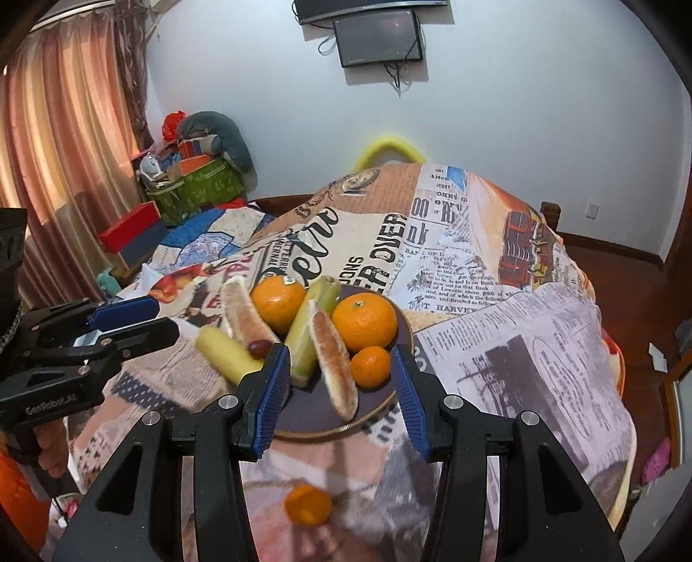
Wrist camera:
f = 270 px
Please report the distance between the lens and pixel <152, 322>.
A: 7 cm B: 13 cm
B: 13 cm
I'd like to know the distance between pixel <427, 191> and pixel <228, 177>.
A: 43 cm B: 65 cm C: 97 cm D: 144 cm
D: 144 cm
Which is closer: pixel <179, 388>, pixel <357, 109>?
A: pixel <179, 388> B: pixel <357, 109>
A: pixel <179, 388>
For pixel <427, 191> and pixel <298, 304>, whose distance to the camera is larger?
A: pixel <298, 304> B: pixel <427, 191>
B: pixel <427, 191>
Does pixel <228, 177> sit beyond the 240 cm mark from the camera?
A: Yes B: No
B: No
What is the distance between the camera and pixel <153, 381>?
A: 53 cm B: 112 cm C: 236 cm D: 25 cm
D: 25 cm
